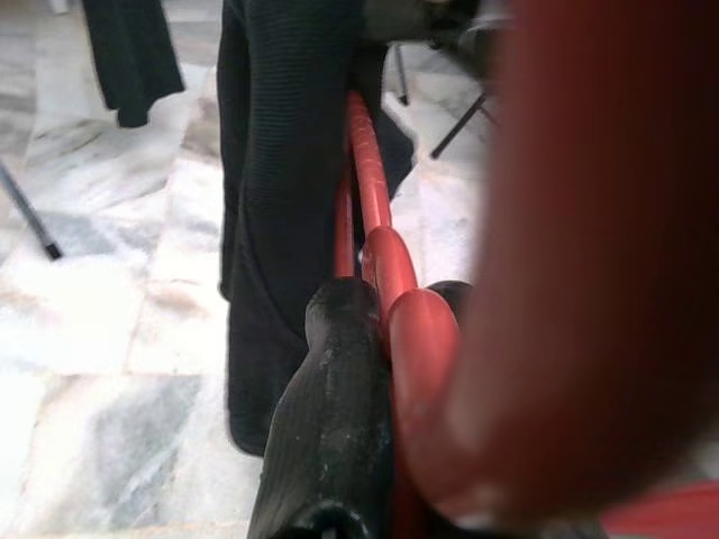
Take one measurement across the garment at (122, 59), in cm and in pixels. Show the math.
True size: about 14.7 cm
Edges: (96, 67), (171, 46)
Size in pixels = sqrt((171 - 96)^2 + (67 - 46)^2) = 78 px
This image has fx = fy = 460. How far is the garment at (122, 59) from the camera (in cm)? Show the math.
Depth = focal length * true size / size in pixels = 460 * 14.7 / 78 = 86.7 cm
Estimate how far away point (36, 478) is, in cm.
66.8
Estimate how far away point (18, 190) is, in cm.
78.4
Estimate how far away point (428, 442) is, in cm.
6.8
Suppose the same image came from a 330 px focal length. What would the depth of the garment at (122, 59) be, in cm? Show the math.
Depth = focal length * true size / size in pixels = 330 * 14.7 / 78 = 62.2 cm
